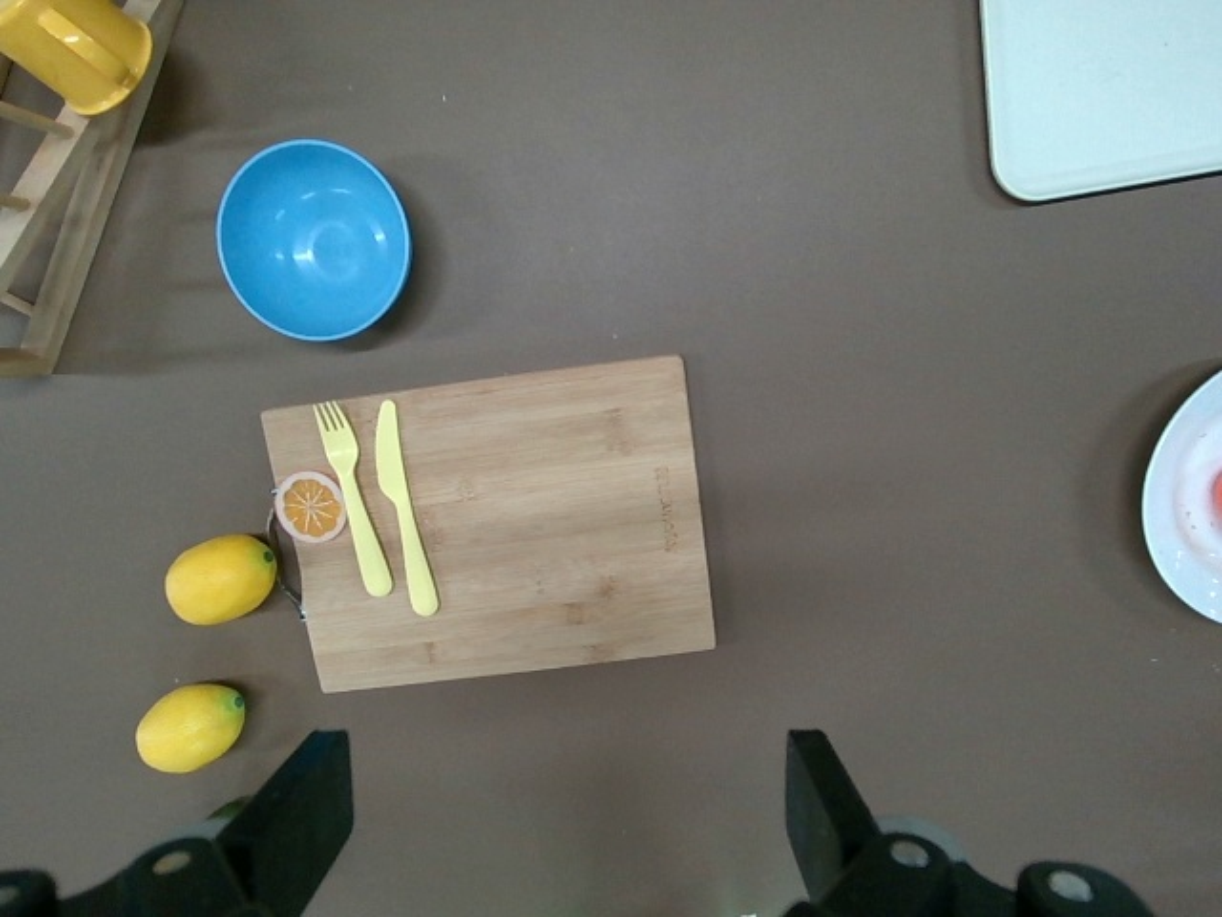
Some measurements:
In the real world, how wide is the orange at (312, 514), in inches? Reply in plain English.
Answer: My estimate is 2.2 inches.
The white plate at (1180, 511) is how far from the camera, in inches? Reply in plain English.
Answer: 22.5 inches or so.
